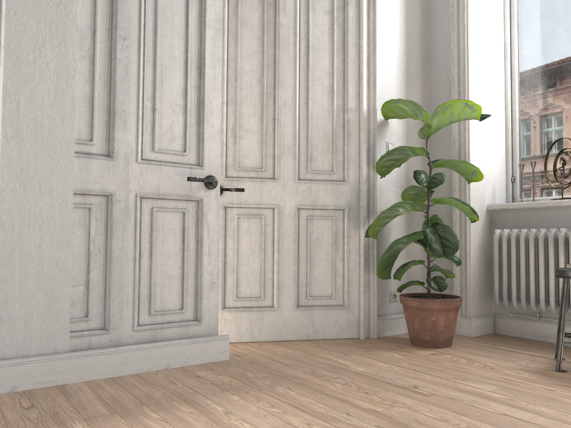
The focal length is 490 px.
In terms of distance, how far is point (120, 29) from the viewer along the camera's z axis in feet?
8.22

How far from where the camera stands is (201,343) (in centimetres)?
265

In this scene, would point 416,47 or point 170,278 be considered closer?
point 170,278

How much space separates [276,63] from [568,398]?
2537 mm

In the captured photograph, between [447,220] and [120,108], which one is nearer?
[120,108]

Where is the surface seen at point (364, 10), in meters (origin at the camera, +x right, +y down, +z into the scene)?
(0.56, -1.47, 3.49)

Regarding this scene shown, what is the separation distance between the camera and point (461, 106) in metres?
3.05

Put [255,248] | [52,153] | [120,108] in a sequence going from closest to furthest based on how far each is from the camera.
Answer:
[52,153], [120,108], [255,248]

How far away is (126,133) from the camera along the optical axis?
8.22 feet

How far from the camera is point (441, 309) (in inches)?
119

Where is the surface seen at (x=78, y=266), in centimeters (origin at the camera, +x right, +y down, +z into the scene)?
(-99, 23, 237)

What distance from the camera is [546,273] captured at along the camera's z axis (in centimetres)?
321

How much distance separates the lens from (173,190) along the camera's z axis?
264cm

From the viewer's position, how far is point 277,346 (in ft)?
10.2

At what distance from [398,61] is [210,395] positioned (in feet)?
9.01

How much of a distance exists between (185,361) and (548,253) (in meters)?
2.33

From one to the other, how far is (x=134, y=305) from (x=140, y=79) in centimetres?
116

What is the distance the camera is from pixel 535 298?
128 inches

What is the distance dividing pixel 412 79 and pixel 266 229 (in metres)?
1.65

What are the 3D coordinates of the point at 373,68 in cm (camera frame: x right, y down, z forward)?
(62, -106, 348)

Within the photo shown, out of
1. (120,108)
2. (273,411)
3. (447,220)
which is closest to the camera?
(273,411)

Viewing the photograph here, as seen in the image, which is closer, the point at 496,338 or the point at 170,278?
the point at 170,278

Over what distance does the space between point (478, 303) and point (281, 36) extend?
7.63ft
